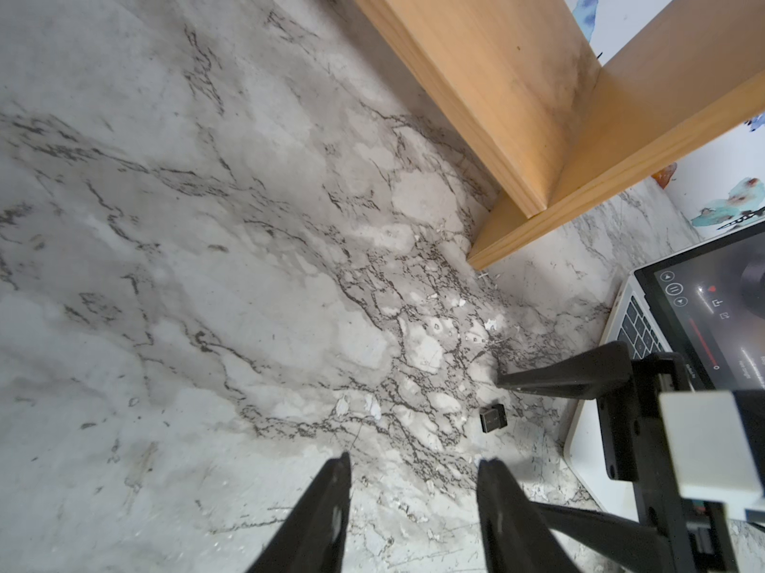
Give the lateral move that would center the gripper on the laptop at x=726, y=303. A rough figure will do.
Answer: The arm's lateral step to align the jaws with the laptop at x=726, y=303 is 0.31 m to the right.
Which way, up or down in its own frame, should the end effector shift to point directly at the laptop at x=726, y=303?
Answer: To aim directly at the laptop at x=726, y=303, the end effector must shift, in its own frame, down.
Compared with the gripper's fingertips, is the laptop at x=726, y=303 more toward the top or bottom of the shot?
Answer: The laptop at x=726, y=303 is closer to the top edge than the gripper's fingertips.
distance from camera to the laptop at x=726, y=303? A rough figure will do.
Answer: The z-distance from the camera to the laptop at x=726, y=303 is 0.32 m.
